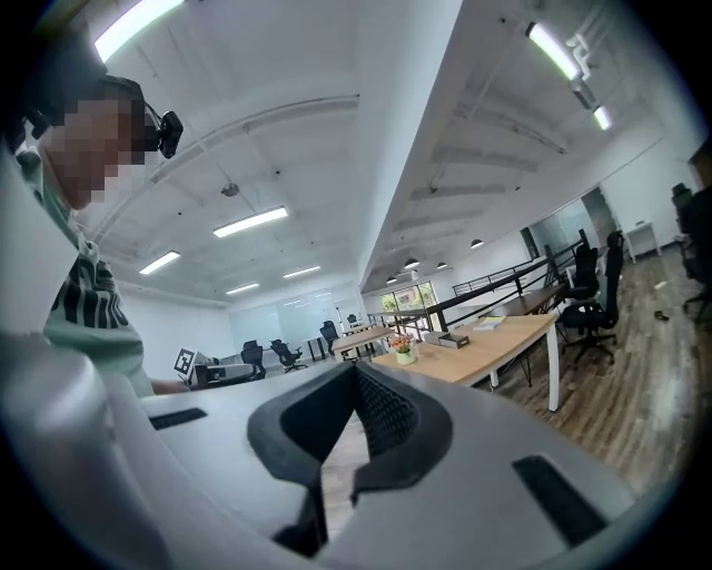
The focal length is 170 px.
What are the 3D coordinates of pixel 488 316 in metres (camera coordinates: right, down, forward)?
(1.318, 0.357, 1.426)

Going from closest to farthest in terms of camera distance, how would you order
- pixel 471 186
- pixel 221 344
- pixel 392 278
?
pixel 471 186 < pixel 221 344 < pixel 392 278

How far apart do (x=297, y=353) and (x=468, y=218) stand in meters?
7.90

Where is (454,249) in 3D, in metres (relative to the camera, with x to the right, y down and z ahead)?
(4.682, -1.528, 7.453)

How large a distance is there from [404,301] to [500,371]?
22.126ft

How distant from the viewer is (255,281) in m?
5.64

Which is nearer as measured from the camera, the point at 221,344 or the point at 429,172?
the point at 429,172

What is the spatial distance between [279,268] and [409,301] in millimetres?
6161

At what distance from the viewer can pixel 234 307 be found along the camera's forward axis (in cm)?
538.4

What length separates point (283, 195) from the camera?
2.90 meters

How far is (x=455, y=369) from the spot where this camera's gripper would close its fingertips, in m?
0.90

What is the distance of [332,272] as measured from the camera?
20.631 ft

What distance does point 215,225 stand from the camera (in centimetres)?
284.6

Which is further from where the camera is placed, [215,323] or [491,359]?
[215,323]

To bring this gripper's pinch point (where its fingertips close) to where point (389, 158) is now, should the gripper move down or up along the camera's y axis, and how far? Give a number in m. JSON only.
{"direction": "up", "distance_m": 1.187}

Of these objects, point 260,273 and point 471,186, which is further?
point 260,273

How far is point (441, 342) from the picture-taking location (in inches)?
44.80

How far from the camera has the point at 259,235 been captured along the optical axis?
152.39 inches

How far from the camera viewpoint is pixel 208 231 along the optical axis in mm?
2896

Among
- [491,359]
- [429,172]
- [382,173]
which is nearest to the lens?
[491,359]

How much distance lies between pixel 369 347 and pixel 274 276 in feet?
13.87

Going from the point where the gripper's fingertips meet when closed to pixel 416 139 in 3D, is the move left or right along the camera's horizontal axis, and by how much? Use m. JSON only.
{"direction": "right", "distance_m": 0.403}

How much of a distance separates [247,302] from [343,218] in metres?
4.55

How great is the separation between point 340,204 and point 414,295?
6183mm

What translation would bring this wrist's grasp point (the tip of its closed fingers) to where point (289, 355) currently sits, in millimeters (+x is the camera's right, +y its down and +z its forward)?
(-1769, 1883, 3886)

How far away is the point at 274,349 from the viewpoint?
12.736ft

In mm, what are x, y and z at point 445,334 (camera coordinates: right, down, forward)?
(676, 411, 1183)
